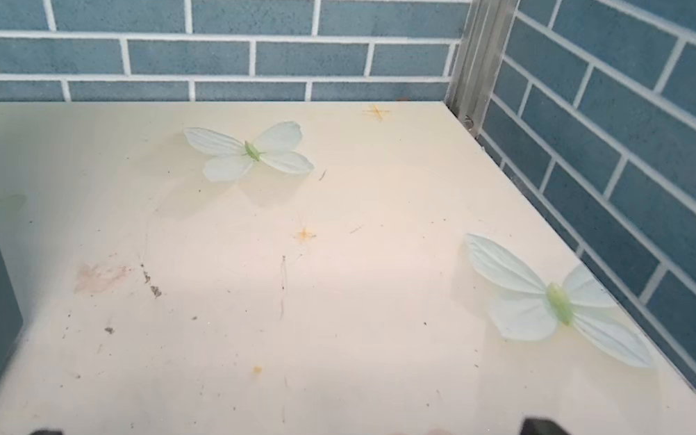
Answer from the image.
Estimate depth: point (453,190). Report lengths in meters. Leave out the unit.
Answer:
0.395
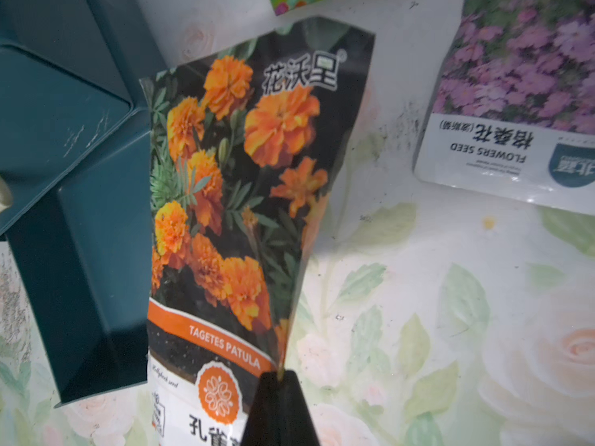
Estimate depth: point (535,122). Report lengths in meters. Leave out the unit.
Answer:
0.187
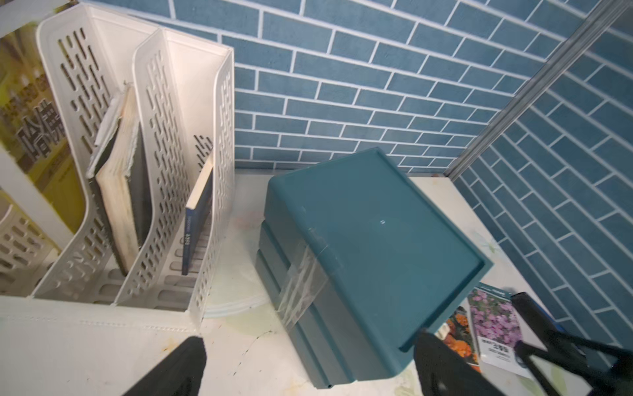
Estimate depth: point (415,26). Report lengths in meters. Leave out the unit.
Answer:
0.410
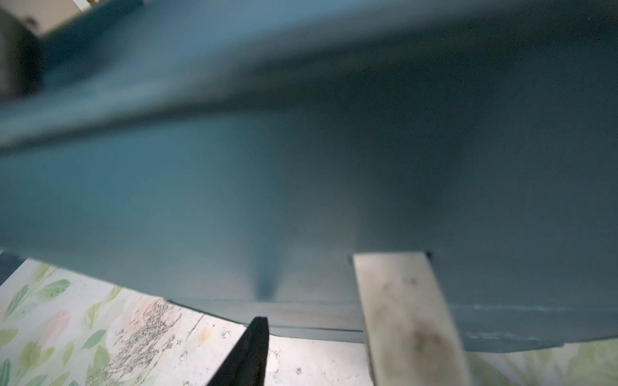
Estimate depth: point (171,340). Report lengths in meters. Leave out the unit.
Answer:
0.237
